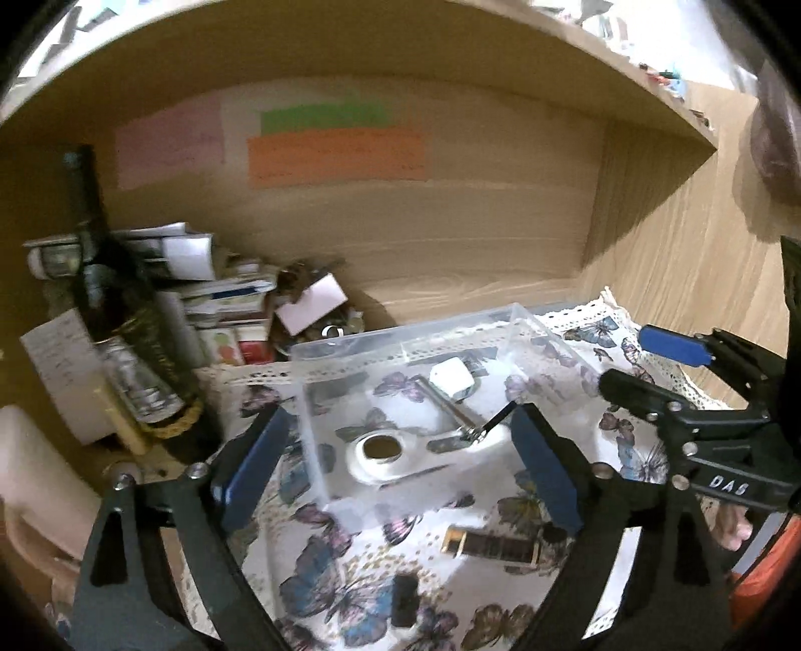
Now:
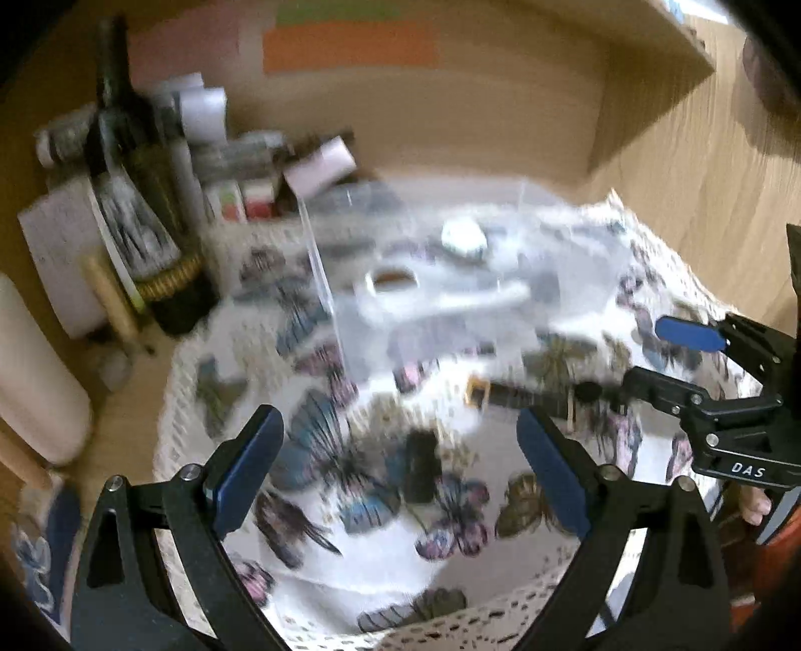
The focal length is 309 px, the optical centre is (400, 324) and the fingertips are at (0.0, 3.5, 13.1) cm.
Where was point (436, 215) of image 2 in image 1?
[428, 342]
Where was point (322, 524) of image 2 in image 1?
[326, 639]
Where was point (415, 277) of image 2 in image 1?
[401, 441]
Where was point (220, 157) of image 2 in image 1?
[210, 303]
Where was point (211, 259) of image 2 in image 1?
[211, 393]
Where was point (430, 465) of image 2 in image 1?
[412, 600]
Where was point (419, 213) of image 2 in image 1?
[410, 343]
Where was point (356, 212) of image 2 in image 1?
[348, 351]
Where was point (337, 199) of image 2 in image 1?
[329, 341]
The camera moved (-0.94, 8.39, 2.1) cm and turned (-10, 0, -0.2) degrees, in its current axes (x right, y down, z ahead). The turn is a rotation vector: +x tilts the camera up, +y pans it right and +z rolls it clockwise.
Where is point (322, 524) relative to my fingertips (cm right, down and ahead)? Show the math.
Match in image 1: (326, 639)
Lens distortion: too large to triangulate
Depth by eye ≈ 12.9 cm
Right of the camera ≈ -4.0 cm
Down from the camera ≈ 10.2 cm
Offset = (right, down, depth) − fingertips = (-4.0, 10.2, 12.9) − (0.0, 3.5, 13.1) = (-4.0, 6.7, -0.2) cm
If I closed now, would that point be between the fingertips? no
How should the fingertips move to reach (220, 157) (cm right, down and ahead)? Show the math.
Match in image 1: (210, 303)
Lens distortion: too large to triangulate
Depth by eye ≈ 20.4 cm
Right of the camera ≈ -15.5 cm
Down from the camera ≈ -14.4 cm
Offset = (right, down, depth) − fingertips = (-15.5, -14.4, 20.4) − (0.0, 3.5, 13.1) = (-15.5, -17.9, 7.3) cm
If I closed now, would that point be between the fingertips? no
